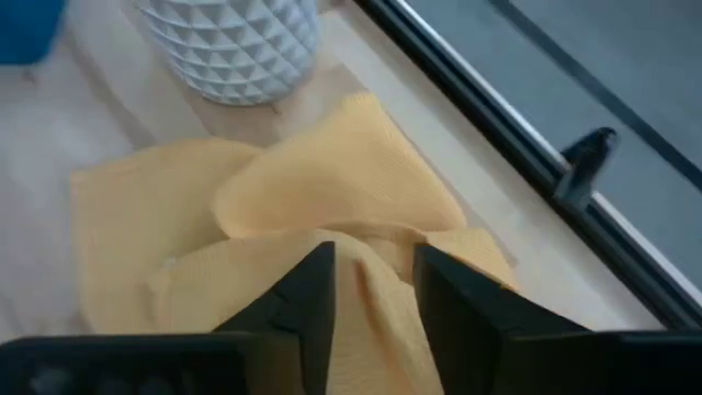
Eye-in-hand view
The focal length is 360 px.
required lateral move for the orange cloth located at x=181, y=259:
left
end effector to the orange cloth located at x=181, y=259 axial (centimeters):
11.1
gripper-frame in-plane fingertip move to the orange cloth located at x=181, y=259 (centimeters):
12.3 left, 6.9 down
